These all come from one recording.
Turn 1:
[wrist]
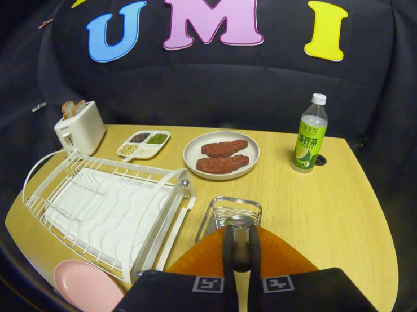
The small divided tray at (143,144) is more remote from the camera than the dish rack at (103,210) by 0.213m.
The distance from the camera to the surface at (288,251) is 0.089m.
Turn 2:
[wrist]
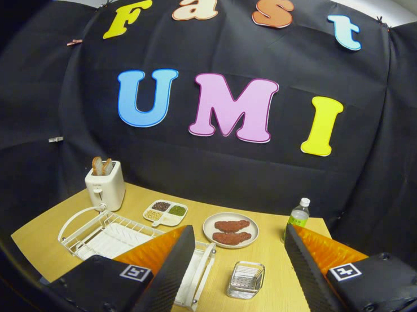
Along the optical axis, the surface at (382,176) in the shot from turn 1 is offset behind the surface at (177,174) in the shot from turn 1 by 0.230m.
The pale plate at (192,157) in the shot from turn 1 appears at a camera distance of 0.491m.
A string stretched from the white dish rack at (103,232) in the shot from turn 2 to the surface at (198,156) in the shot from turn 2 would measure 0.529m.
